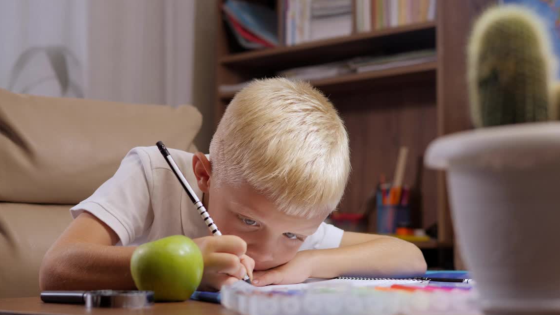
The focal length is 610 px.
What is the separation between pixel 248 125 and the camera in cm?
107

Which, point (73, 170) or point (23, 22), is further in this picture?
point (23, 22)

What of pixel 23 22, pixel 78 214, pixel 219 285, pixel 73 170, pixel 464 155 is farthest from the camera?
pixel 23 22

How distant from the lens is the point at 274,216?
0.96m

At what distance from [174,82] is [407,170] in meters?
1.08

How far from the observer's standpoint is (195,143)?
9.05 feet

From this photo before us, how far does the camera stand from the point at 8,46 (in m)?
2.18

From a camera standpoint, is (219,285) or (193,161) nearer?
(219,285)

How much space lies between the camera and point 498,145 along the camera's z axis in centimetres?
40

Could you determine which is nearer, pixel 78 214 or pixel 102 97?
pixel 78 214

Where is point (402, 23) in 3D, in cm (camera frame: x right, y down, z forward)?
(47, -51, 233)

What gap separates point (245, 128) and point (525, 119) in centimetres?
68

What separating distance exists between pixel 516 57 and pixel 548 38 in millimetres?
33

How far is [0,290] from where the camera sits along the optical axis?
4.49ft

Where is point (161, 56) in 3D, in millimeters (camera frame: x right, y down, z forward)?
(-526, -448, 2692)

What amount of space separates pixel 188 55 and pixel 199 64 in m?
0.19

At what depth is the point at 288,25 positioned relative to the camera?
103 inches

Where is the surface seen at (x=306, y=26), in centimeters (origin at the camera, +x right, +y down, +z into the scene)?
(11, -55, 257)

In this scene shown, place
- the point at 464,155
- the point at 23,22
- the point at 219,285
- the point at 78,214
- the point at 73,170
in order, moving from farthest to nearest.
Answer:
1. the point at 23,22
2. the point at 73,170
3. the point at 78,214
4. the point at 219,285
5. the point at 464,155

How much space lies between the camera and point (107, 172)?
1524 mm

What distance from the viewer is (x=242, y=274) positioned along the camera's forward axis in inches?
33.0

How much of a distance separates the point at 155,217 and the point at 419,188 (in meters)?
1.53

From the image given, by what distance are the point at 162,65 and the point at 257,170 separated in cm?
181
